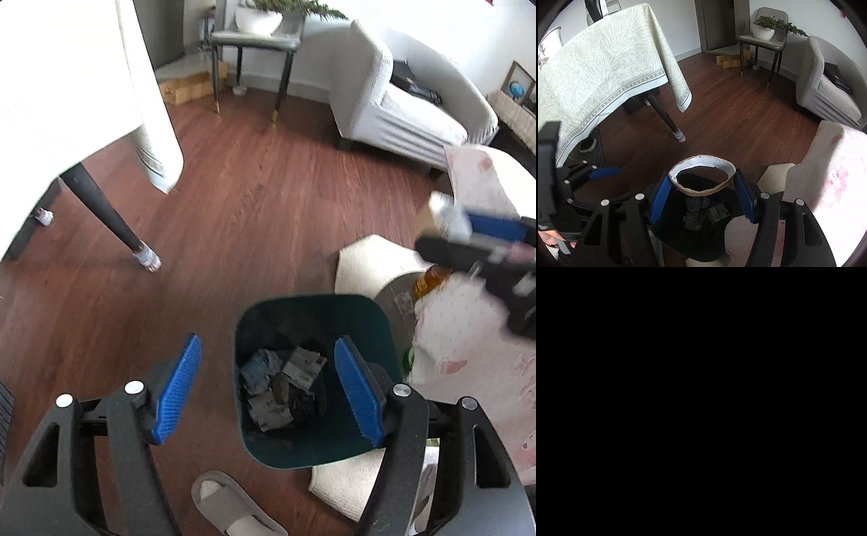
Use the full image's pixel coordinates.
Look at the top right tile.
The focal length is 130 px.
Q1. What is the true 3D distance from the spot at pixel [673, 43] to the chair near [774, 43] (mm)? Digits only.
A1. 1346

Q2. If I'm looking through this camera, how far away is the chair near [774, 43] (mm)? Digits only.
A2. 726

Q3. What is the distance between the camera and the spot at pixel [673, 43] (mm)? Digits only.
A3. 1392

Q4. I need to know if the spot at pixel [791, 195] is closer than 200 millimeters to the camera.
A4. Yes

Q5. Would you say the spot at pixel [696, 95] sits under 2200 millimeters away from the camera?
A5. Yes

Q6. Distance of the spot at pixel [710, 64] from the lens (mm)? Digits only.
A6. 1397

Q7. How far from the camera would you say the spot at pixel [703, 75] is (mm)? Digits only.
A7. 1228

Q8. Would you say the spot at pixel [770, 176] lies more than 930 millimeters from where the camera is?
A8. No

